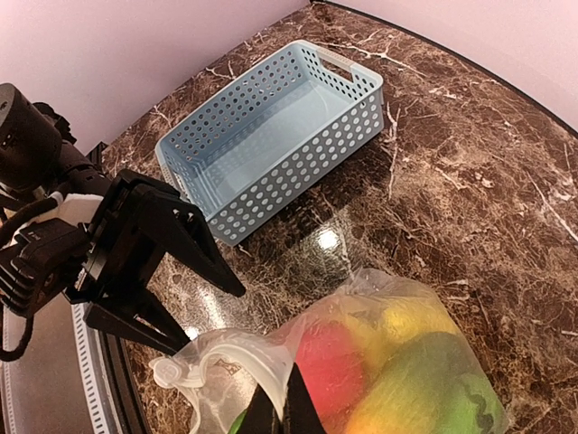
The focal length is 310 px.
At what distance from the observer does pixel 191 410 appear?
31.9 cm

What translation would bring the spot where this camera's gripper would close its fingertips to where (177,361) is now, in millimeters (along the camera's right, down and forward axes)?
(-63, 35, 74)

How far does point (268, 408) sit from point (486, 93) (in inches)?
19.27

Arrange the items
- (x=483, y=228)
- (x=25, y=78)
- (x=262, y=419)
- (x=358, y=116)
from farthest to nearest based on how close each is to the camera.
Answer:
(x=25, y=78) > (x=358, y=116) > (x=483, y=228) > (x=262, y=419)

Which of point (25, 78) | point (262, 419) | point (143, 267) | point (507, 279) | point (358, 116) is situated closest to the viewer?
point (262, 419)

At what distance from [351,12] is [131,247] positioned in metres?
0.695

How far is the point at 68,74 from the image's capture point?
0.572 metres

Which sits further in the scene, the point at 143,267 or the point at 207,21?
the point at 207,21

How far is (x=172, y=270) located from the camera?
0.430 meters

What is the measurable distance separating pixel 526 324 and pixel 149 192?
0.351 m

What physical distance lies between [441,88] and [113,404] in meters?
0.686

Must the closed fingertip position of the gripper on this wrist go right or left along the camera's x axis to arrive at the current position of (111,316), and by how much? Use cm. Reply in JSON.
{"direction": "left", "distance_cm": 10.6}

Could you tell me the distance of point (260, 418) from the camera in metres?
0.063

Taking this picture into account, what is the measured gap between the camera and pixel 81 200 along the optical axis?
151 millimetres

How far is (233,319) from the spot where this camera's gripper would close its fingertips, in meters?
0.281

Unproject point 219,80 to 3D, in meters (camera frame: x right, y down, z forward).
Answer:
(-0.138, -0.308, 0.638)

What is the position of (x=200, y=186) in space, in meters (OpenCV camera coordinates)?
(-0.127, -0.049, 0.480)

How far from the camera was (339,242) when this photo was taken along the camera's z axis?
0.355 m

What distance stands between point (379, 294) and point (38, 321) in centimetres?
68.8

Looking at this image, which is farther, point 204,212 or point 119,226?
point 204,212

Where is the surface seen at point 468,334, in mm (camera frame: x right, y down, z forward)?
(186, 115, 254)

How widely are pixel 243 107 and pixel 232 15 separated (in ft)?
1.229

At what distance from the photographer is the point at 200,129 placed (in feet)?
1.563

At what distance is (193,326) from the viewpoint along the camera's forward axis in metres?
0.374

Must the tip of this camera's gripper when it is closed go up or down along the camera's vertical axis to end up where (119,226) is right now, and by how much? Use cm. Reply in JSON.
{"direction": "up", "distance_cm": 4.7}

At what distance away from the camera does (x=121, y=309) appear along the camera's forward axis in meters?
0.179

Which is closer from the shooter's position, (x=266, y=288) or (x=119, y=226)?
(x=119, y=226)
